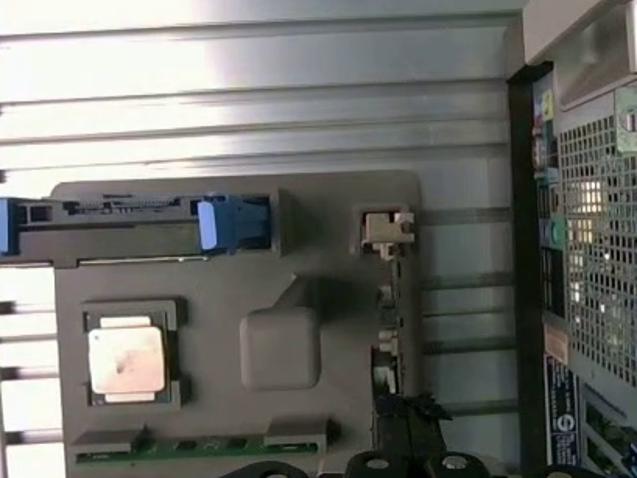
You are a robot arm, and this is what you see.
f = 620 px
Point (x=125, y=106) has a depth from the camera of 37.8 cm.
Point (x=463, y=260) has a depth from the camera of 37.0 cm.
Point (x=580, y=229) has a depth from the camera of 28.5 cm.
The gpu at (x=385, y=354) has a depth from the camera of 30.8 cm.
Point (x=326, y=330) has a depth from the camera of 37.3 cm.
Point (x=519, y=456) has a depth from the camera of 37.1 cm.
